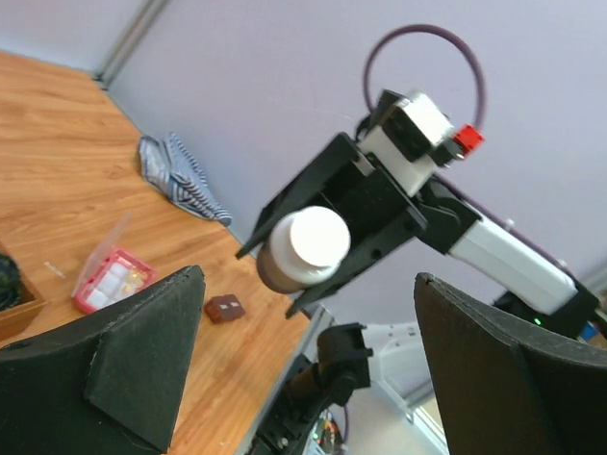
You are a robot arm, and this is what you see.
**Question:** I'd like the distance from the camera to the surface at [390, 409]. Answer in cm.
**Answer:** 76.6 centimeters

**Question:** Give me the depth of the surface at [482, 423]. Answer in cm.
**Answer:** 8.7 centimeters

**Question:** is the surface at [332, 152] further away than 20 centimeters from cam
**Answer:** yes

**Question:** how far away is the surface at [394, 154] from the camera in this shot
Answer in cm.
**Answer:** 29.8 centimeters

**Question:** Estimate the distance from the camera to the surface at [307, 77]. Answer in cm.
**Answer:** 77.9 centimeters

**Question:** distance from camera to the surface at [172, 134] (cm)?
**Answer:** 79.5 centimeters

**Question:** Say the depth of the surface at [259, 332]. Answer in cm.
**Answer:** 62.1 centimeters

